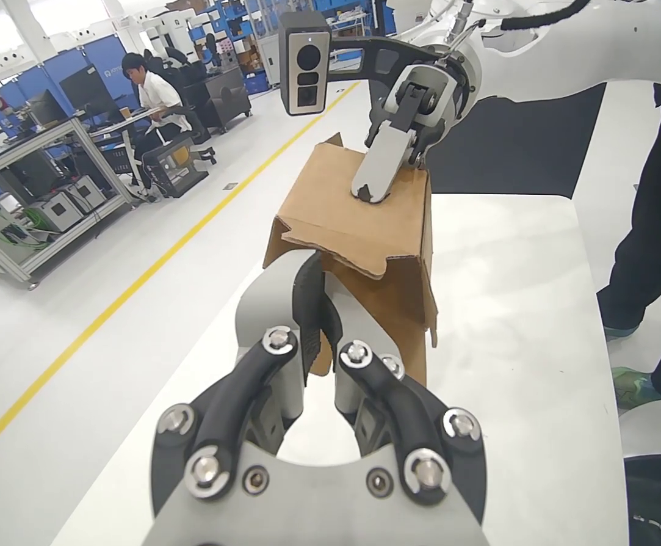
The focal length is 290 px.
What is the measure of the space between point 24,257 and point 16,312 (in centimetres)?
45.3

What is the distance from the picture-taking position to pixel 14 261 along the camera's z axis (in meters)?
2.04

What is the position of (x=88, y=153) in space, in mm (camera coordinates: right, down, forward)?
(-2168, -1075, 2439)

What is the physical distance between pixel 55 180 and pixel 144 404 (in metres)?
2.83

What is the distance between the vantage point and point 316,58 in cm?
21.6

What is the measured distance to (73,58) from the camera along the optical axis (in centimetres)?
501.4

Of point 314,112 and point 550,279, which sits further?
point 550,279

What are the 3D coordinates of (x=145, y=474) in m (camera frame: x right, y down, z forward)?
(-0.252, 0.276, 0.368)

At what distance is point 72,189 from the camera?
7.744 feet

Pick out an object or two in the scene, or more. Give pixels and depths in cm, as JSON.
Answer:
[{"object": "brown carton", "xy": [357, 226], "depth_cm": 16.4}]

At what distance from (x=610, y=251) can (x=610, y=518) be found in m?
1.48

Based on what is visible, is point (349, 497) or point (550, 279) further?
point (550, 279)

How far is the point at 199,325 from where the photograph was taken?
148.3cm

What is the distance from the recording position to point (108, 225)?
2695mm

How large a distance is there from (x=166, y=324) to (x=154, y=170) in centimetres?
180.7

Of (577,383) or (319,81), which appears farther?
(577,383)

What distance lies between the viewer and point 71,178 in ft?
8.55

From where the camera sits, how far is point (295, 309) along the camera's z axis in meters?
0.10
